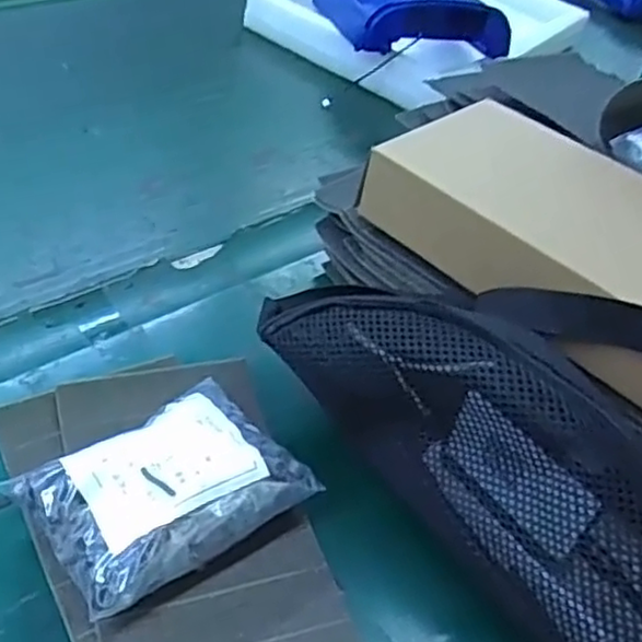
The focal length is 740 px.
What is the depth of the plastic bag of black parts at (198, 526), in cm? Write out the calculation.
Opposite edges: (54, 557), (270, 437)
Actual size ≈ 13.3 cm
Size in the image = sqrt((270 - 54)^2 + (557 - 437)^2) = 247 px
Depth = focal length * actual size / size in the image = 740 * 13.3 / 247 = 39.8 cm
